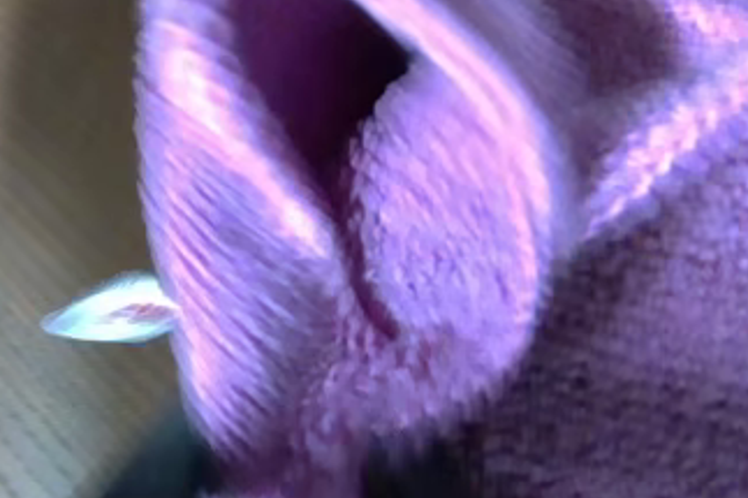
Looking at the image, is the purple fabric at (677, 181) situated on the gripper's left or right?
Right

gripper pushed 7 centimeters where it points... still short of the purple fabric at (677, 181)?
No

